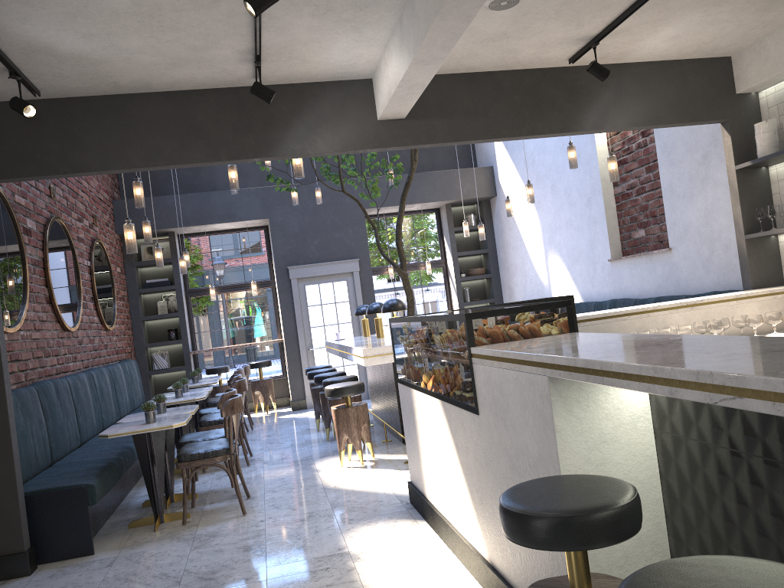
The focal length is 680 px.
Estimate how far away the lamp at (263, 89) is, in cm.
417.2
